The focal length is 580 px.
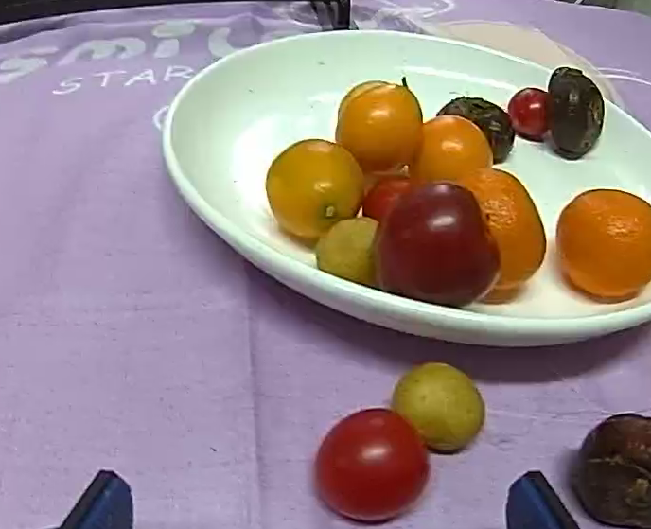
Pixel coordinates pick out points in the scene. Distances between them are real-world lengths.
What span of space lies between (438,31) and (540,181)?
18.8cm

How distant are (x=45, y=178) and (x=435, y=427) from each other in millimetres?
209

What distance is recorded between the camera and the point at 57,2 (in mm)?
382

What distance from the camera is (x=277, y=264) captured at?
17.5 centimetres

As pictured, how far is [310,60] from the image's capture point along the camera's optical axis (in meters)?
0.328

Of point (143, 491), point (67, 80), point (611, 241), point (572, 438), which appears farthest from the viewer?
point (67, 80)

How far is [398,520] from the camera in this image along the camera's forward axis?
0.492 feet

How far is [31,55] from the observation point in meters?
0.370

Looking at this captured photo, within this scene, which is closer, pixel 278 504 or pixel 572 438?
pixel 278 504

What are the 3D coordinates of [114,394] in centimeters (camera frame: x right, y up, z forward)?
(-6.7, -4.0, 17.2)

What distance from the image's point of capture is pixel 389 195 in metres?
0.212

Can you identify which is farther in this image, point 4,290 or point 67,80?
point 67,80

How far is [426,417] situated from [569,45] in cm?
38.1

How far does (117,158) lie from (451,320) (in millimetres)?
182

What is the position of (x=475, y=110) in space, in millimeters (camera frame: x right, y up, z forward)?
(76, 80, 285)

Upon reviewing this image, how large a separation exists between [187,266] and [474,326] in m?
0.110

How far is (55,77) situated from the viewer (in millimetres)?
330

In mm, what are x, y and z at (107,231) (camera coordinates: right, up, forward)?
(-89, 15, 228)

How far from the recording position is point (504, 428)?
0.176 meters

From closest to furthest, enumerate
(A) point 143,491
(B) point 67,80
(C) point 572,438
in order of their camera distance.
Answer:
(A) point 143,491, (C) point 572,438, (B) point 67,80

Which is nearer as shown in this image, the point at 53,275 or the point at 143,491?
the point at 143,491

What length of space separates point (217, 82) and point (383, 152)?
109mm

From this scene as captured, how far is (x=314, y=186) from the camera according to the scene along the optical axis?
0.208 meters
